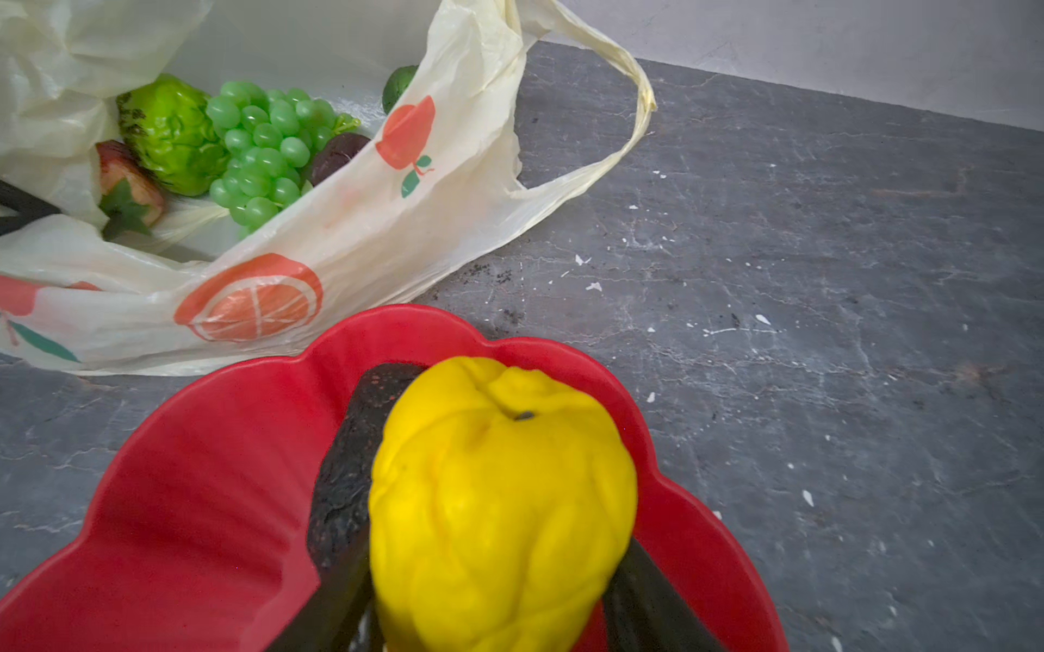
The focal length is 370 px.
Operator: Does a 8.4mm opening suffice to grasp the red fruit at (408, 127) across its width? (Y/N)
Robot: N
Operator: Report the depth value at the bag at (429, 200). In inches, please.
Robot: 7.7in
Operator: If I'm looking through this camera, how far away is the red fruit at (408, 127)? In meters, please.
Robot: 0.180m
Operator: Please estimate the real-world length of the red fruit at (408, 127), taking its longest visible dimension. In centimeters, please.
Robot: 3.4cm
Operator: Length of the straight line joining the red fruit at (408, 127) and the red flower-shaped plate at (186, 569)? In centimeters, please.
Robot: 20.5cm
